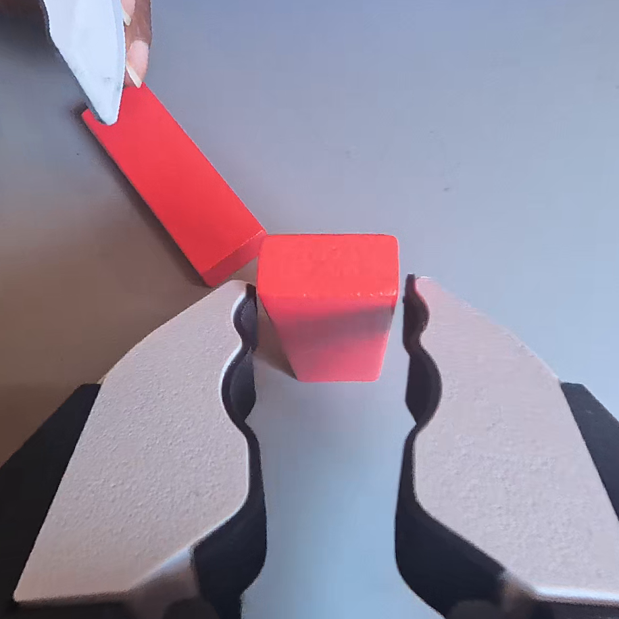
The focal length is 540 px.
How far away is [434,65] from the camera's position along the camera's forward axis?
0.241 m

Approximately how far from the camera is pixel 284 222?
222 millimetres

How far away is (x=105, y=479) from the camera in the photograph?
7.7 centimetres

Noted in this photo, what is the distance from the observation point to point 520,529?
0.068 metres

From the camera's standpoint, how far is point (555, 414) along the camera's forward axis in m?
0.085

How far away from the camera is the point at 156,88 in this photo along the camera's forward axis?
0.249 metres

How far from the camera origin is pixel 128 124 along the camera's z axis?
22.6 centimetres

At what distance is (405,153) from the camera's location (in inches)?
8.96

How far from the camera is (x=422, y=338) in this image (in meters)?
0.103
